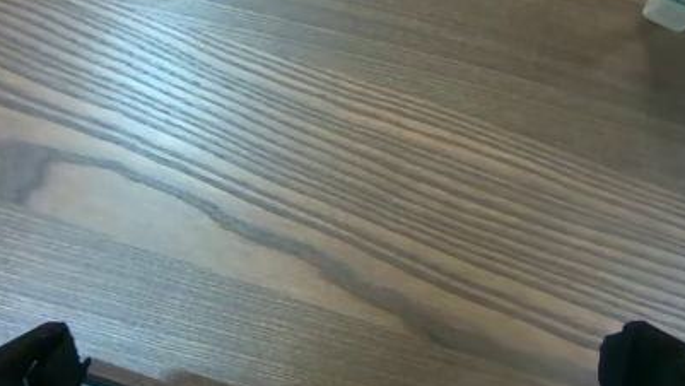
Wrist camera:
Along the viewing direction, how far away is the point at (210,64)? Don't use digits.
Three hundred seventy-six millimetres.

Looking at this photo, what's the depth of the point at (98,106)? Don't use digits.
Three hundred seventy-four millimetres.

Depth reading at the point at (123,376)? Don't use digits.
Three hundred fifty-eight millimetres.

What's the camera depth reading for the point at (233,269)? Don't use digits.
Three hundred sixty-four millimetres.

the depth at the point at (325,327)? Don't use digits.
Three hundred sixty millimetres.

Tell me the distance between the camera and the point at (315,105). Don't use digits.
Three hundred seventy-four millimetres.

